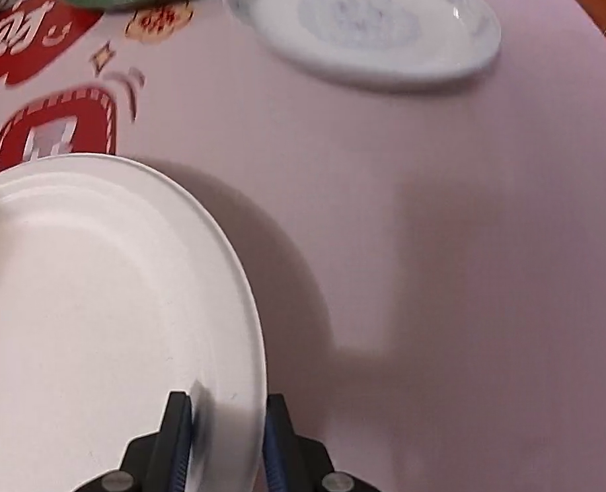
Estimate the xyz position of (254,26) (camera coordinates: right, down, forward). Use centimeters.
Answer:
(-2.4, -13.8, 22.5)

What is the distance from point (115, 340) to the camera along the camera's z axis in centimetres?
14.2

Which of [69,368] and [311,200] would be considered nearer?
[69,368]

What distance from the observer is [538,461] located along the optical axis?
14.6cm

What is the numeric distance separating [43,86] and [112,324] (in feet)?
0.660

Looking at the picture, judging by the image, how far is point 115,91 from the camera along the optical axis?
0.222 m

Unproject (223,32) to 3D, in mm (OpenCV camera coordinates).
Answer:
(-46, -146, 242)

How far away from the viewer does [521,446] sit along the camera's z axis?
149mm

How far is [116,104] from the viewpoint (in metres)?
0.217

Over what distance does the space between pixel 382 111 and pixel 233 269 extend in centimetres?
13.5

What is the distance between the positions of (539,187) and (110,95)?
0.259m

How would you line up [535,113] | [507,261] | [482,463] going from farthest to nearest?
1. [535,113]
2. [507,261]
3. [482,463]

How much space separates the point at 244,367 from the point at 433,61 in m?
0.210

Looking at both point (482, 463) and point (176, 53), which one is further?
point (176, 53)

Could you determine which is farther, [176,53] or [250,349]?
[176,53]

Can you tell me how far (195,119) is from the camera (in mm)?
211

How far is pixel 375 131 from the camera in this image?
209mm

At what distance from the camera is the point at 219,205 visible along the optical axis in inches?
7.47

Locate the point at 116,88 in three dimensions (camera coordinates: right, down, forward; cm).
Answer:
(-11.2, -10.4, 22.3)

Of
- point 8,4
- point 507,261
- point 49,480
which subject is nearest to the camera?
point 49,480

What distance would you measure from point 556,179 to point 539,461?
15.2 cm

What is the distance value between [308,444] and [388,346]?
0.082 metres

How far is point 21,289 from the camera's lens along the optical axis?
15.2 cm
